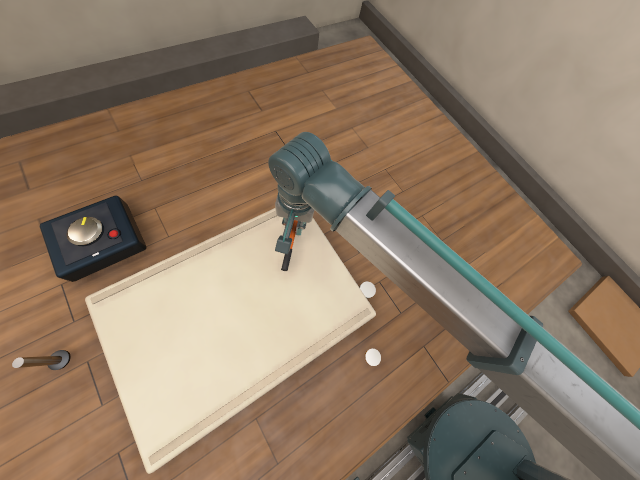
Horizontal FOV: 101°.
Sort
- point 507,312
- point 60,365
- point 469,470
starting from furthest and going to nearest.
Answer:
point 469,470 → point 60,365 → point 507,312

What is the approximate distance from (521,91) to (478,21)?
50.8cm

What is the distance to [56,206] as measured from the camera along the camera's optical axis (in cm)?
62.8

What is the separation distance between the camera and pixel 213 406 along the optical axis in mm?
503

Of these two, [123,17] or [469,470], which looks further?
[123,17]

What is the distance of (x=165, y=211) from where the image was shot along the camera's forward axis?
26.00 inches

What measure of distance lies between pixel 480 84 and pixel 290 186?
2035mm

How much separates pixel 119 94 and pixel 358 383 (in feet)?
6.32

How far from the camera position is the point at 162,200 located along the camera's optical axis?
2.198 feet

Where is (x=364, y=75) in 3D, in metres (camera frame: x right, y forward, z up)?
(0.161, 0.949, 0.594)

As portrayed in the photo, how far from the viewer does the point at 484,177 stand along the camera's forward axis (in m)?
0.85

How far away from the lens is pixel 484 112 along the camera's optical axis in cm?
183.2

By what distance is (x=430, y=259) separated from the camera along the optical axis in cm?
34.5

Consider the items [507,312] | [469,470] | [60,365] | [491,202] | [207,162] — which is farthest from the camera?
[469,470]

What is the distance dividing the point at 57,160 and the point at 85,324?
0.44 m

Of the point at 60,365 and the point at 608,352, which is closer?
the point at 60,365

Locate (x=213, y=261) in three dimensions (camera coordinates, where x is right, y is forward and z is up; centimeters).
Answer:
(-24.5, 60.5, -4.9)

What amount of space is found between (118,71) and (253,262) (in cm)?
165.8

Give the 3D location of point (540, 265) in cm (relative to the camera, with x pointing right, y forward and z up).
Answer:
(63.0, 75.2, -7.3)

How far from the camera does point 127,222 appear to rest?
0.59m

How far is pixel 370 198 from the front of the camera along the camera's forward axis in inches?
14.14

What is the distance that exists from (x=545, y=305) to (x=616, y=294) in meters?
0.46

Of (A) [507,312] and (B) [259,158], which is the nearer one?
(A) [507,312]
